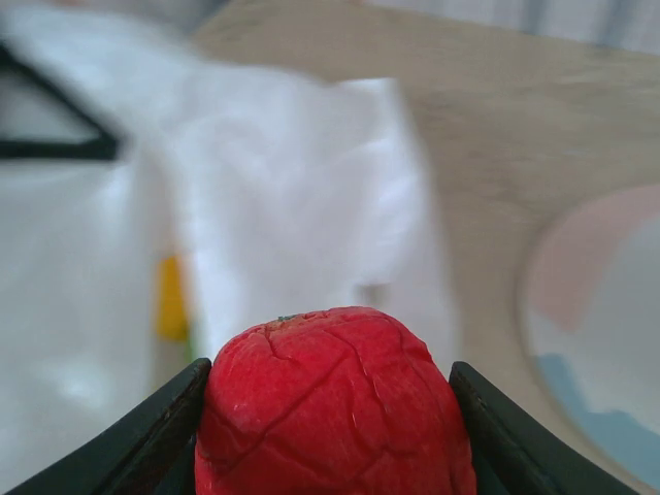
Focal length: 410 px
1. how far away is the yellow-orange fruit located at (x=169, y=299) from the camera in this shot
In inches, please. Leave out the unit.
13.5
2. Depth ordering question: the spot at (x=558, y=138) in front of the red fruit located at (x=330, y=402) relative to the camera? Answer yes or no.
no
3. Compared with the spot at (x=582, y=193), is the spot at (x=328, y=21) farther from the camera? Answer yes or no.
yes
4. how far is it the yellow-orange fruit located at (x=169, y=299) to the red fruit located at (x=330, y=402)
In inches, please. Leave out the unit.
12.1
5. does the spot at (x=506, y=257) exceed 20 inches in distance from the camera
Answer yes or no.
no
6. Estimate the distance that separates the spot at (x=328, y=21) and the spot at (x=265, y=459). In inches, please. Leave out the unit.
26.2
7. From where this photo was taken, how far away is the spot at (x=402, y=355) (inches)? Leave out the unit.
3.0
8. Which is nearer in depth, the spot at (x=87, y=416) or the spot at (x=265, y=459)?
spot at (x=265, y=459)
